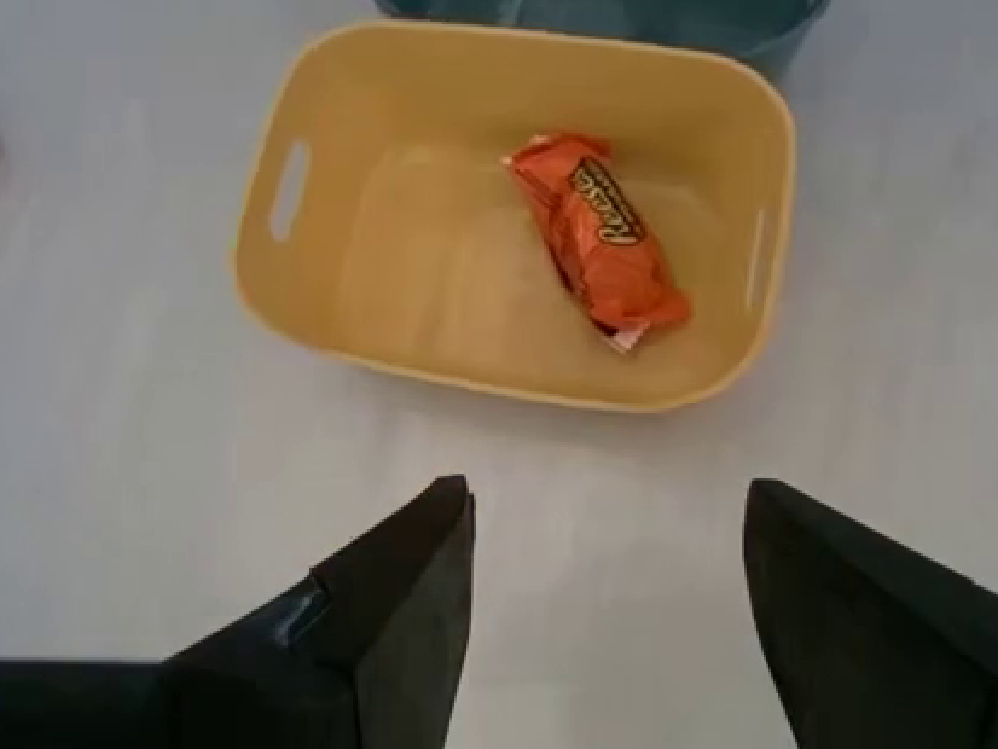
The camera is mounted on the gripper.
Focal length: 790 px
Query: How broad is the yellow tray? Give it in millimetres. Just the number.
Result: 156
